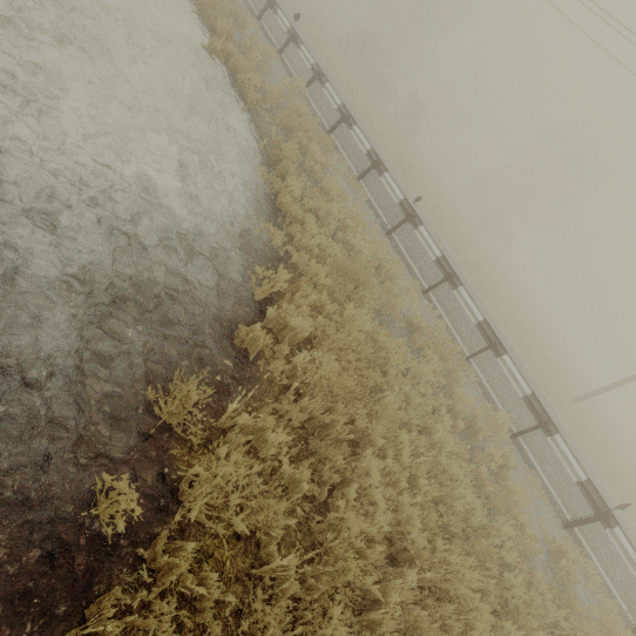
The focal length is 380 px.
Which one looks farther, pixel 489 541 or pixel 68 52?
pixel 68 52

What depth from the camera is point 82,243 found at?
347cm

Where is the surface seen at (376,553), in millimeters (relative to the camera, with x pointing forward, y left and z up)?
(3534, -535, -2179)

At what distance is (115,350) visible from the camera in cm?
311

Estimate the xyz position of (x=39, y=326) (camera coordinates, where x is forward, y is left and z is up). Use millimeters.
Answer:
(2772, 2098, -64)

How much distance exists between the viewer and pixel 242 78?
8416mm

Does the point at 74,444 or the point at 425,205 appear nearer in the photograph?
the point at 74,444

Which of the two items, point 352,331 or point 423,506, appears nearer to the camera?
point 423,506

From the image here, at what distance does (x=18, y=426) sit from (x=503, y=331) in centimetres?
1806

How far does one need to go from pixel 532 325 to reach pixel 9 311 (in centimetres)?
2902

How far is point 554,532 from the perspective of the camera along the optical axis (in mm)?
7844

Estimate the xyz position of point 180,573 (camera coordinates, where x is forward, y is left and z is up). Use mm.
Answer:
(2409, 885, -1632)

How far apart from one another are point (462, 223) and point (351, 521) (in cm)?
2835

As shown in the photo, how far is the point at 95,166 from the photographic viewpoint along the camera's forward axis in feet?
13.7

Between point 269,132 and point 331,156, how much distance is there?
2.33 metres

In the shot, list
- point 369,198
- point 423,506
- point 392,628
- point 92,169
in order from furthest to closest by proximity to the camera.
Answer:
point 369,198, point 423,506, point 92,169, point 392,628

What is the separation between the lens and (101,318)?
3.17 m

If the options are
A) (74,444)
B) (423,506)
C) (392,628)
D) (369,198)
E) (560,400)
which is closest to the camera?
(74,444)

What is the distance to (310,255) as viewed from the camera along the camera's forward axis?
6.58 meters

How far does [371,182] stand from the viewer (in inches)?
481

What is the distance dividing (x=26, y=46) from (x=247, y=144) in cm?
376

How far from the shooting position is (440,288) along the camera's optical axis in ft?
36.9
